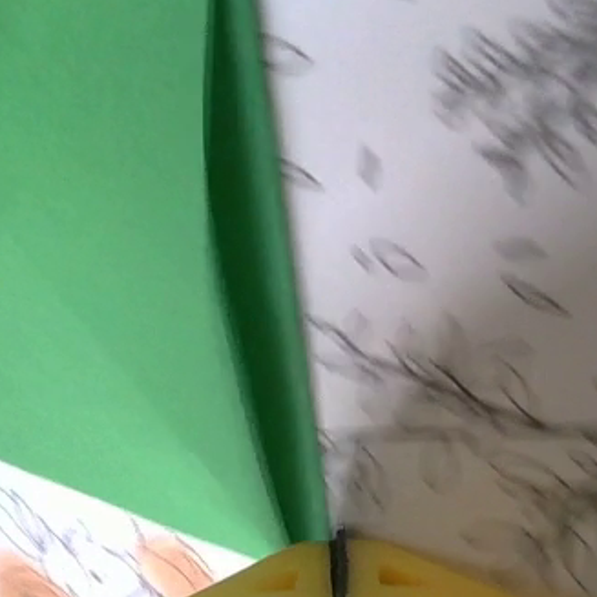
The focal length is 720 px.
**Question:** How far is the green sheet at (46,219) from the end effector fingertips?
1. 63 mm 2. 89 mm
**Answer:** 1. 63 mm

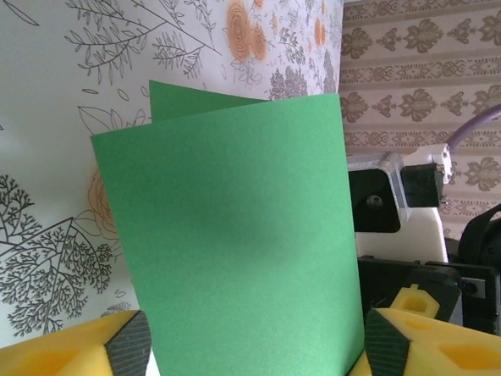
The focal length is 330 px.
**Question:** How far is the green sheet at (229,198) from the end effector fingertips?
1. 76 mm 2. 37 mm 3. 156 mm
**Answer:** 2. 37 mm

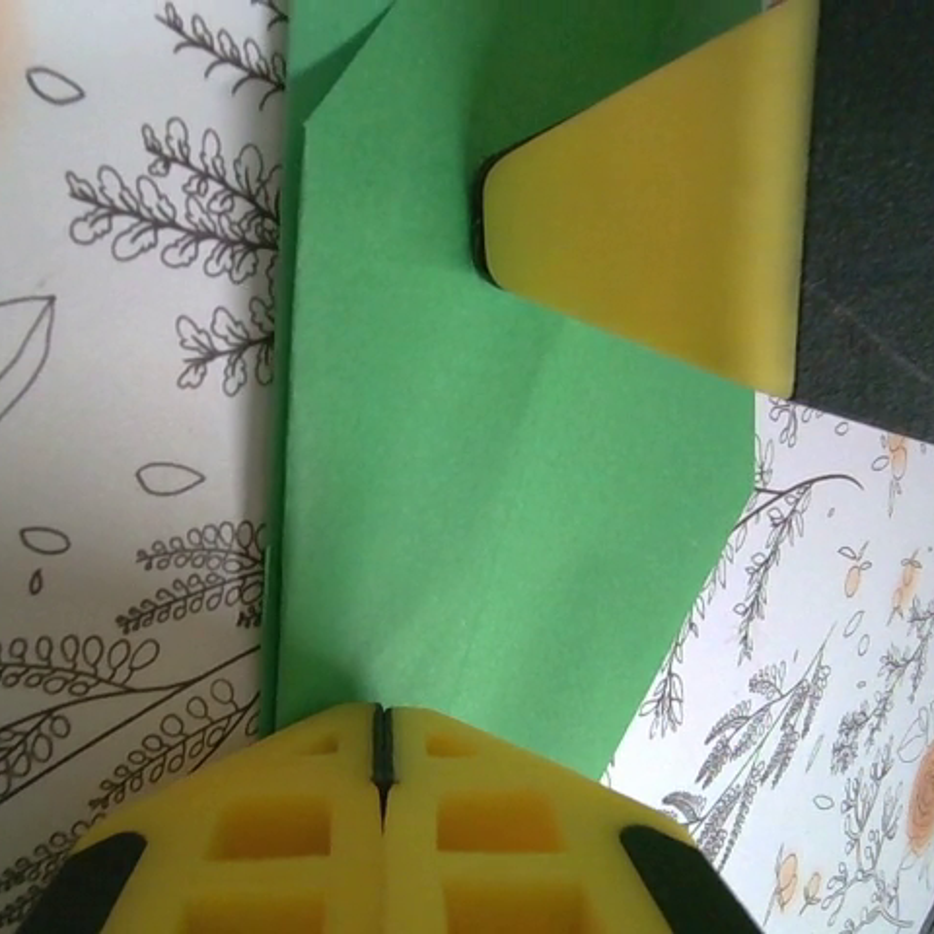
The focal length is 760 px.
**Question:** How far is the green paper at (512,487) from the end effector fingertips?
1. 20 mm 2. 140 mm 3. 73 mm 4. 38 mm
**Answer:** 4. 38 mm

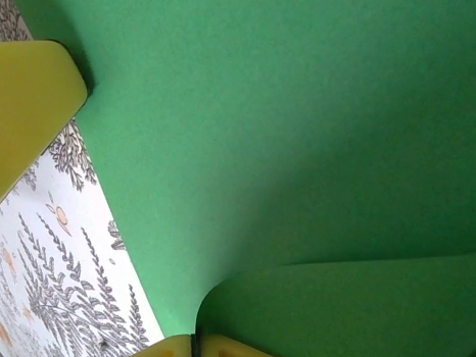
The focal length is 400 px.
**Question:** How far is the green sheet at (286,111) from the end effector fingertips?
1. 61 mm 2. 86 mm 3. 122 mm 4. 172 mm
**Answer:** 1. 61 mm

